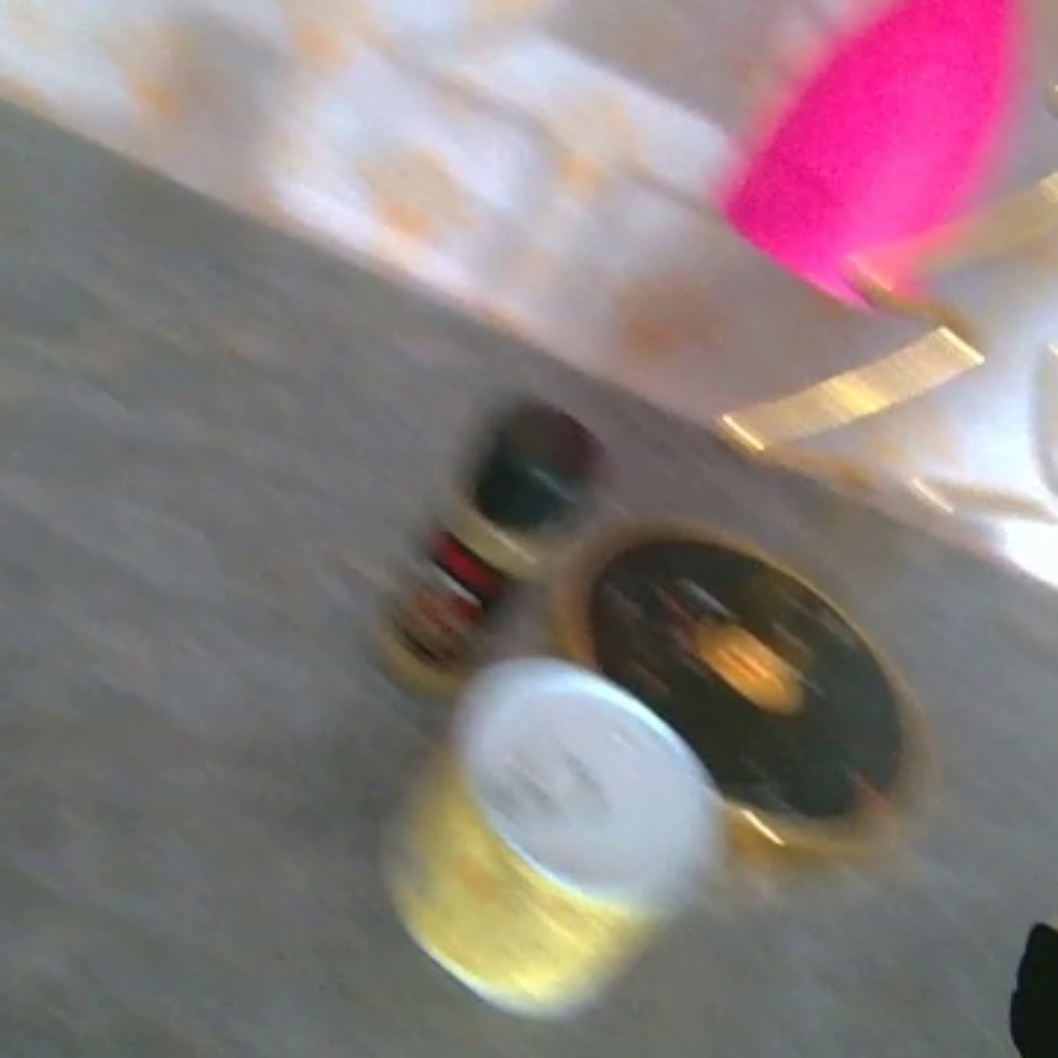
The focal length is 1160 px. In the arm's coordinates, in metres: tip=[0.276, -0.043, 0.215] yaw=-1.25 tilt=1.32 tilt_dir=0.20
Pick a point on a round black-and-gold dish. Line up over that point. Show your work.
Round black-and-gold dish: pixel (736, 674)
Where the gripper would land: below the image
Gap right in the image ≈ 0.200 m
Gap up in the image ≈ 0.255 m
Image right, in the arm's axes = (cos(yaw), sin(yaw)) = (cos(-1.25), sin(-1.25)) = (0.315, -0.949)
Image up, in the arm's axes = (-sin(yaw), cos(yaw)) = (0.949, 0.315)
Move = gap right * image right + gap up * image up = 0.200 * (0.315, -0.949) + 0.255 * (0.949, 0.315) = (0.305, -0.109) m
New position = tip + move = (0.276, -0.043) + (0.305, -0.109) = (0.581, -0.152) m
Distance to move = sqrt(0.305^2 + (-0.109)^2) = 0.324 m
Already lined up (within 0.02 m)? 0.324 >= 0.02, so no
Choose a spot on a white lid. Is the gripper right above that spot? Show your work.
White lid: pixel (553, 836)
Where the gripper would land: below the image
Gap right in the image ≈ 0.093 m
Gap up in the image ≈ 0.131 m
Image right, in the arm's axes = (cos(yaw), sin(yaw)) = (cos(-1.25), sin(-1.25)) = (0.315, -0.949)
Image up, in the arm's axes = (-sin(yaw), cos(yaw)) = (0.949, 0.315)
Move = gap right * image right + gap up * image up = 0.093 * (0.315, -0.949) + 0.131 * (0.949, 0.315) = (0.154, -0.047) m
New position = tip + move = (0.276, -0.043) + (0.154, -0.047) = (0.430, -0.090) m
Distance to move = sqrt(0.154^2 + (-0.047)^2) = 0.161 m
Lined up (within 0.02 m)? 0.161 >= 0.02, so no
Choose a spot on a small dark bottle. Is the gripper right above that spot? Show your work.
Small dark bottle: pixel (486, 545)
Where the gripper would land: below the image
Gap right in the image ≈ 0.072 m
Gap up in the image ≈ 0.226 m
Image right, in the arm's axes = (cos(yaw), sin(yaw)) = (cos(-1.25), sin(-1.25)) = (0.315, -0.949)
Image up, in the arm's axes = (-sin(yaw), cos(yaw)) = (0.949, 0.315)
Move = gap right * image right + gap up * image up = 0.072 * (0.315, -0.949) + 0.226 * (0.949, 0.315) = (0.237, 0.003) m
New position = tip + move = (0.276, -0.043) + (0.237, 0.003) = (0.513, -0.040) m
Distance to move = sqrt(0.237^2 + 0.003^2) = 0.237 m
Lined up (within 0.02 m)? 0.237 >= 0.02, so no
